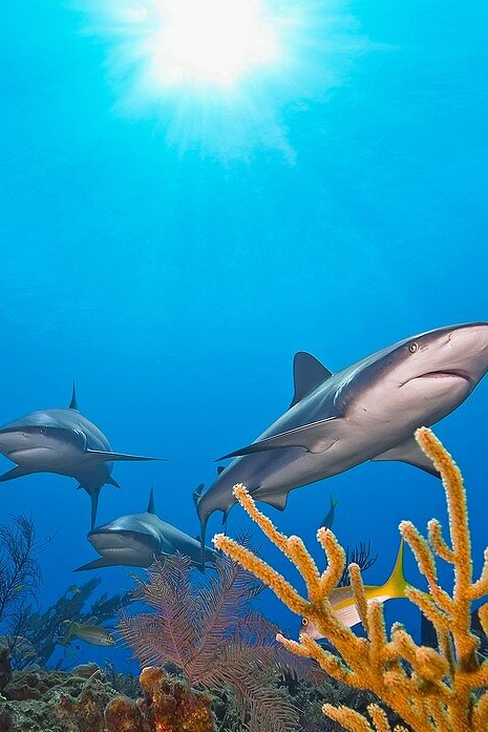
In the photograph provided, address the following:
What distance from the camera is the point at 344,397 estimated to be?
5759 millimetres

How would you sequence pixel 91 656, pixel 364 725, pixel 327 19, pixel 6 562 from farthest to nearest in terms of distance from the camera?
pixel 91 656 > pixel 327 19 > pixel 6 562 > pixel 364 725

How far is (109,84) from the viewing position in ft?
110

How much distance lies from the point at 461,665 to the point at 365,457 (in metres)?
5.36

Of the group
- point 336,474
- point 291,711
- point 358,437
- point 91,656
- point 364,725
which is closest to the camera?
point 364,725

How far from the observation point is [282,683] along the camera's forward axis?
768 centimetres

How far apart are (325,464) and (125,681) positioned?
6.45 m

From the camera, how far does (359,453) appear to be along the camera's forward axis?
669 centimetres

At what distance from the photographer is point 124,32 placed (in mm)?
29949

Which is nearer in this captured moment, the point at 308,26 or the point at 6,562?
the point at 6,562

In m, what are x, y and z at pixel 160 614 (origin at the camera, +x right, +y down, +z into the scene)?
(-0.85, 2.54, 4.75)

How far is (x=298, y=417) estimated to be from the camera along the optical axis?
22.4 feet

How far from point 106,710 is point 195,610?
213cm

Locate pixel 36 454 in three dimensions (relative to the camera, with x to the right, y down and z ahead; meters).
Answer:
(-4.71, 2.06, 10.83)

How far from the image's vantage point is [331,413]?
601 centimetres

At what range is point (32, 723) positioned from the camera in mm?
4278

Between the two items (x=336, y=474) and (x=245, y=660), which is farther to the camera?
(x=336, y=474)

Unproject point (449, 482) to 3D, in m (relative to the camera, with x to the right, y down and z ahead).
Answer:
(0.68, 0.40, 1.63)

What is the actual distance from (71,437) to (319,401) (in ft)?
21.8

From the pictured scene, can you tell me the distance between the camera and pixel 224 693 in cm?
573

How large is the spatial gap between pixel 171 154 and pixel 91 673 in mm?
38857

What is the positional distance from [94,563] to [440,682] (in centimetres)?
1205

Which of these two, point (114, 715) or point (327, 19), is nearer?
point (114, 715)
